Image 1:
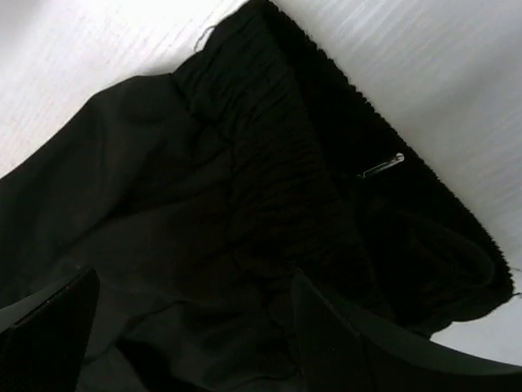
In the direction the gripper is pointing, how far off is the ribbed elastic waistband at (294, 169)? 1.4 inches
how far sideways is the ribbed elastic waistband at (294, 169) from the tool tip 1.5 inches right
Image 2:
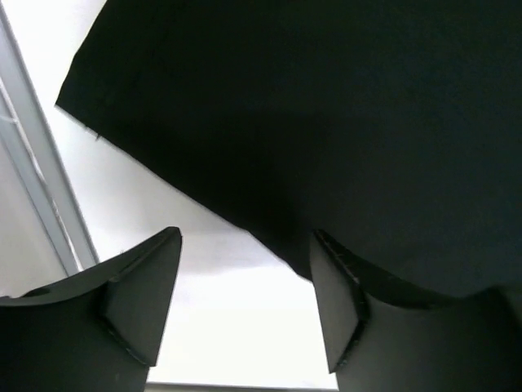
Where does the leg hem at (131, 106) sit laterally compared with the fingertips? 1.9 inches left
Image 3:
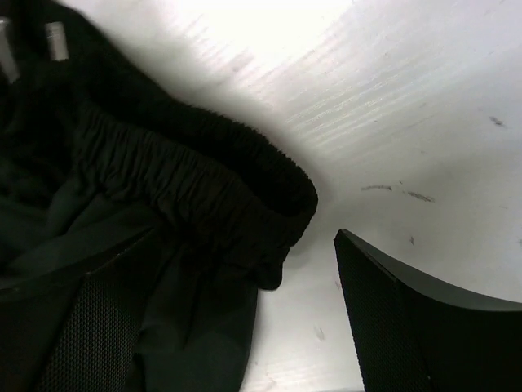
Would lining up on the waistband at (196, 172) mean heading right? No
